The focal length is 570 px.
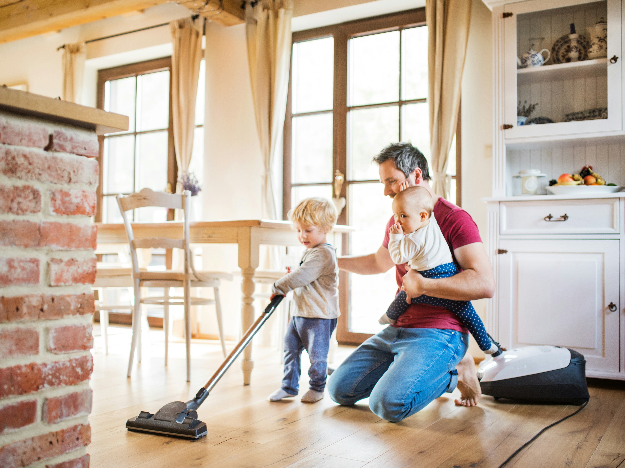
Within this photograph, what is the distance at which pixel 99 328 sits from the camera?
14.9ft

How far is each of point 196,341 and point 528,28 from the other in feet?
9.49

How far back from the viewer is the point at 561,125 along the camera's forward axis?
2849 mm

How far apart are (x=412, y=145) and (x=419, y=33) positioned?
5.76ft

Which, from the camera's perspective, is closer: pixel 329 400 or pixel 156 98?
pixel 329 400

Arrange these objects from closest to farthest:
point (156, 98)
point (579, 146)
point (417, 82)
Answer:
point (579, 146)
point (417, 82)
point (156, 98)

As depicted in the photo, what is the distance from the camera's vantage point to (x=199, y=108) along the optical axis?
4.56 meters

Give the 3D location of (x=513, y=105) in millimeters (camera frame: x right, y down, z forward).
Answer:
(1035, -664, 2959)

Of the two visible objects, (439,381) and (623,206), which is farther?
(623,206)

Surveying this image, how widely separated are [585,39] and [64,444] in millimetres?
3043

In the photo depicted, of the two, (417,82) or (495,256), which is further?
(417,82)

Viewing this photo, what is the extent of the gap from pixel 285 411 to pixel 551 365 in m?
1.03

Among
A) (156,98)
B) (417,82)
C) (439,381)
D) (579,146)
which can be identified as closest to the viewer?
(439,381)

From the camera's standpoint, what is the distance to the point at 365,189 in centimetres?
383

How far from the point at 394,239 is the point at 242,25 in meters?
2.79

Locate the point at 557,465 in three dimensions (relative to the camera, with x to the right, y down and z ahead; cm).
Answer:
(66, 62, 154)

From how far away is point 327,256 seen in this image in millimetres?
2383

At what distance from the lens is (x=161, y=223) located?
2.96 metres

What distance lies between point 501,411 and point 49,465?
1656 mm

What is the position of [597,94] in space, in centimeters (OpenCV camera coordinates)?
(151, -74, 306)

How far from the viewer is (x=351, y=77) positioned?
3.93 meters

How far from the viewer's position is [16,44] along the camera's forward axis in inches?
213

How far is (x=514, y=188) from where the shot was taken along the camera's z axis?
3155mm
